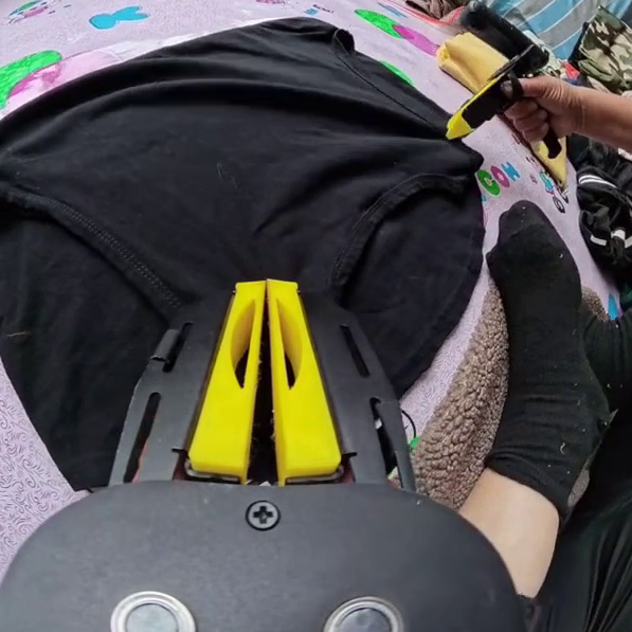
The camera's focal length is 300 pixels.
Between the spot at x=19, y=127 and the spot at x=158, y=385, what's closest to the camera?
Answer: The spot at x=158, y=385.
Between the spot at x=202, y=102 and the spot at x=170, y=414, what's closest to the camera?
Answer: The spot at x=170, y=414.
Between the spot at x=156, y=237 and the spot at x=469, y=282, what's closest to the camera?
Answer: The spot at x=156, y=237.
How much distance separates the camera from the spot at x=68, y=392?
Answer: 11.7 centimeters.
Give the 3D distance separating the spot at x=156, y=237 and the spot at x=19, y=127.
Answer: 17.0 centimeters.
What distance is there between the spot at x=68, y=392 and the spot at x=158, y=385?
Answer: 9.8 centimeters.
Length of the straight line joining the spot at x=202, y=102 and the spot at x=170, y=414?
Answer: 24.6 centimeters.
